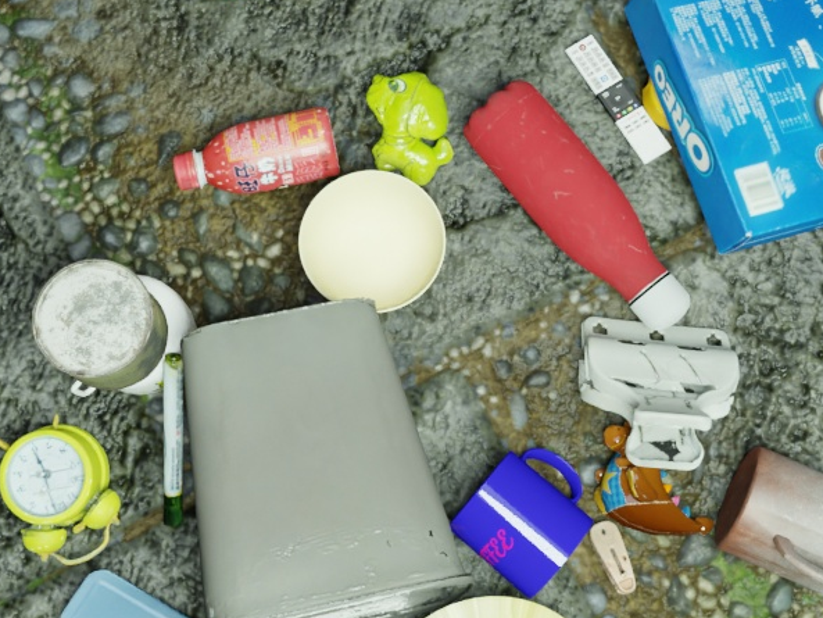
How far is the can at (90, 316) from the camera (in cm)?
97.9
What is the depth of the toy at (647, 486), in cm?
102.5
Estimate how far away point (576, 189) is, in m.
1.026
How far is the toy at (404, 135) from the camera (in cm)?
110.4
